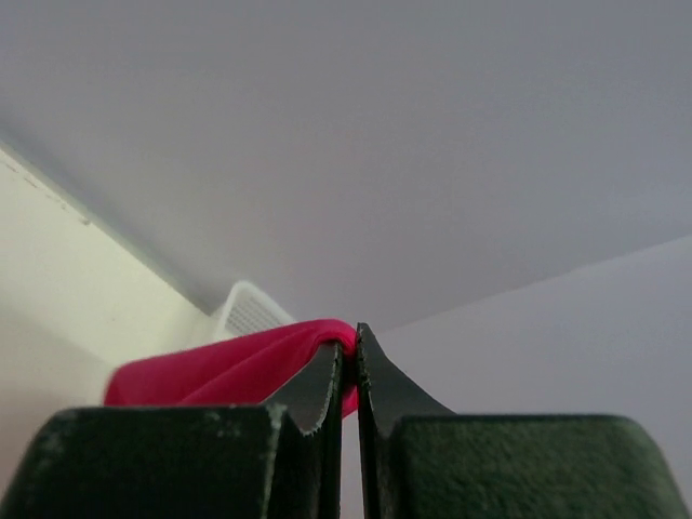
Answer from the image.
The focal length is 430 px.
**What distance separates the point at 315,403 from the camera? A rough figure will do.**
The depth of the point at 315,403 is 8 cm.

**Estimate how far from the lens the point at 32,200 is. A rough figure will do.**
The scene depth at the point at 32,200 is 60 cm.

**Are the camera and the point at 165,489 less than 6.3 cm apart? True or false?**
true

**Which is nearer to the camera, would you say: the point at 389,344 or the point at 105,476?**
Between the point at 105,476 and the point at 389,344, the nearer to the camera turns out to be the point at 105,476.

